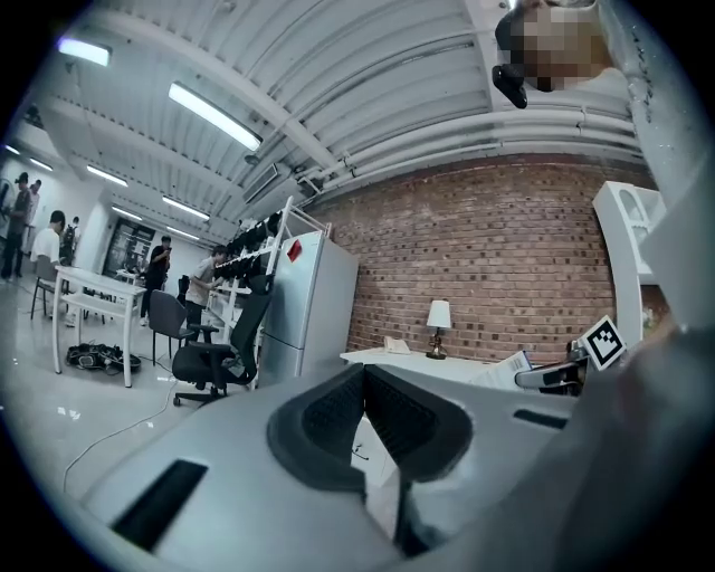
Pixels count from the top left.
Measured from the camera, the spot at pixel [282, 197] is 235 centimetres away.
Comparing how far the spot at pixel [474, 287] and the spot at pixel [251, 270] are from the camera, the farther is the spot at pixel [251, 270].
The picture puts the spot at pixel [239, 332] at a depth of 108 centimetres.
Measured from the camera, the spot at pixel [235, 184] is 240 centimetres away.
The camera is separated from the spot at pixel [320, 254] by 117 centimetres.
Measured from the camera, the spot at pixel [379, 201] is 175 centimetres away.
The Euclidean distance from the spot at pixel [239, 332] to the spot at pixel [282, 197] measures 216 centimetres.
